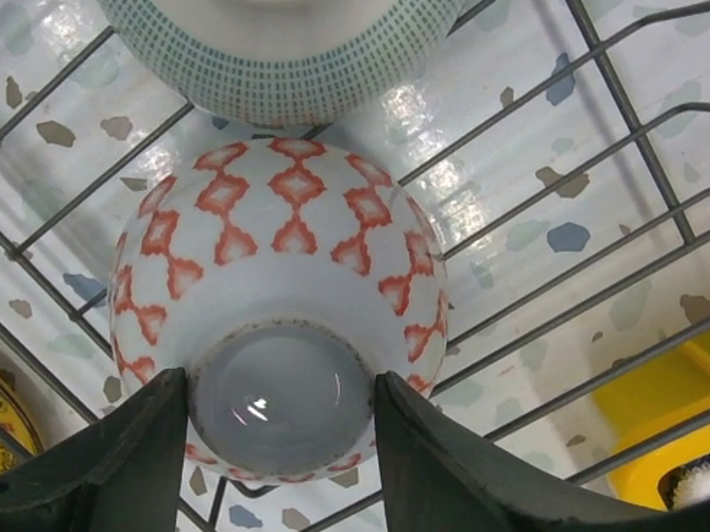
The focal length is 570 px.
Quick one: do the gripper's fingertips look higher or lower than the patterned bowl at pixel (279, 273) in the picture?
In the picture, the gripper's fingertips appear lower than the patterned bowl at pixel (279, 273).
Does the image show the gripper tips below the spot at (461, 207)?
Yes.
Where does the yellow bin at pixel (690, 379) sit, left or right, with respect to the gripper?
Going by the photo, right.
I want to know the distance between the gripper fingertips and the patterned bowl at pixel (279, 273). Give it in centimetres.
It measures 2.8 cm.
